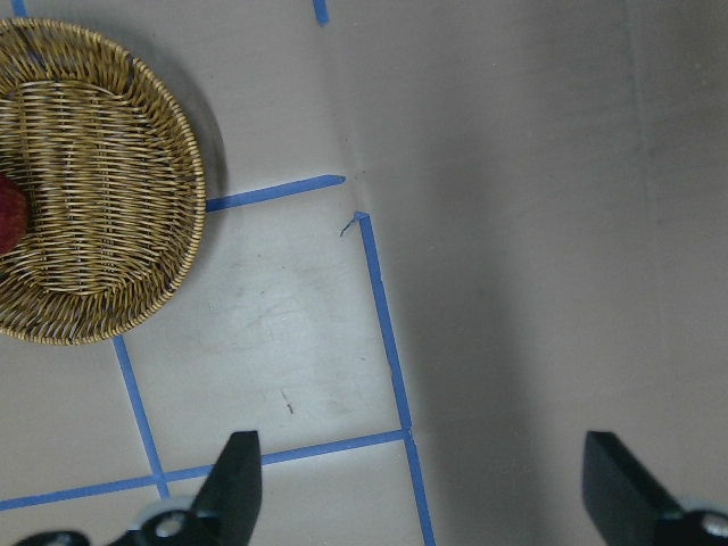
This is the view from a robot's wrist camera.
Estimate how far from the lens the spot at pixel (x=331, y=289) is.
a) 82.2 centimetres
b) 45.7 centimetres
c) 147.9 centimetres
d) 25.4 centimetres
b)
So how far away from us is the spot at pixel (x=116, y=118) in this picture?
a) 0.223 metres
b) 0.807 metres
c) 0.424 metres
c)
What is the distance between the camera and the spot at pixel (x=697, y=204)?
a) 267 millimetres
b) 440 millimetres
b)
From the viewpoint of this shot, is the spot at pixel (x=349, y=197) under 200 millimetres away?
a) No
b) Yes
a)
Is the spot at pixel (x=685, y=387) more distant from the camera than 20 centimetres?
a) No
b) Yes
b)
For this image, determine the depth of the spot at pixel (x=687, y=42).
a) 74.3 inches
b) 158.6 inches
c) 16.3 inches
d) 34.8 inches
c)
